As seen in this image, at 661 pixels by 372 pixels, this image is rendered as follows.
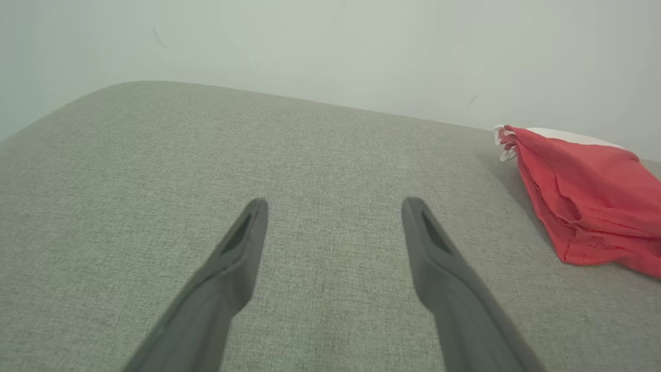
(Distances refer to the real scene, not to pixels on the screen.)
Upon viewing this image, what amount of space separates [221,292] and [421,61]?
0.62 meters

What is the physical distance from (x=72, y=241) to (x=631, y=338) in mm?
370

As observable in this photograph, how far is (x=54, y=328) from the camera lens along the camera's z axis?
0.17 meters

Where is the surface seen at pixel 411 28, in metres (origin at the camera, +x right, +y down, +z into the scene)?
(0.140, -0.271, 0.589)

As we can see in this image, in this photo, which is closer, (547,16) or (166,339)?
(166,339)

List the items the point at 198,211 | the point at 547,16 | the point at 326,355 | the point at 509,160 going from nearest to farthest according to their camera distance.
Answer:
the point at 326,355
the point at 198,211
the point at 509,160
the point at 547,16

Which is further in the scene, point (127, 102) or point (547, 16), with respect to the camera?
point (547, 16)

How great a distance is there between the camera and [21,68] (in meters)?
0.64

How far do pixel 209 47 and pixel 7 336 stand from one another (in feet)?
1.84

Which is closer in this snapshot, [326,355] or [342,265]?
[326,355]

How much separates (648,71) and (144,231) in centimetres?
83.8

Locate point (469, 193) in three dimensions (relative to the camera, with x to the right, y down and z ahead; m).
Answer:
(0.127, 0.007, 0.304)

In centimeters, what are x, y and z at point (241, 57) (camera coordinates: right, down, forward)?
(-16.1, -23.5, 62.2)

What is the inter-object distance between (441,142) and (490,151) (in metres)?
0.06

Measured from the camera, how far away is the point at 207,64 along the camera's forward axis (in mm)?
630

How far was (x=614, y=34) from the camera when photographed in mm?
573

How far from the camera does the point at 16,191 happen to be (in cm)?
24.5

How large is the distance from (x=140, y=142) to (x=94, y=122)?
0.257 feet

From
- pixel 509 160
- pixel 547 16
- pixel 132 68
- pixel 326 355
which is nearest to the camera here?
pixel 326 355

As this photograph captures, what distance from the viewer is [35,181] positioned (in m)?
0.26

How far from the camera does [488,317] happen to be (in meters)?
0.07

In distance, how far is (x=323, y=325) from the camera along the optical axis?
188mm

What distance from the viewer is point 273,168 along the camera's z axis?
297 millimetres
